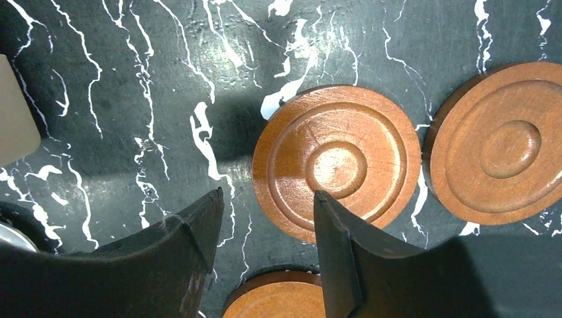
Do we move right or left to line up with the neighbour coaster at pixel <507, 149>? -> Right.
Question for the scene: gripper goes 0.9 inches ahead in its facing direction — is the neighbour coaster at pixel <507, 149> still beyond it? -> Yes.
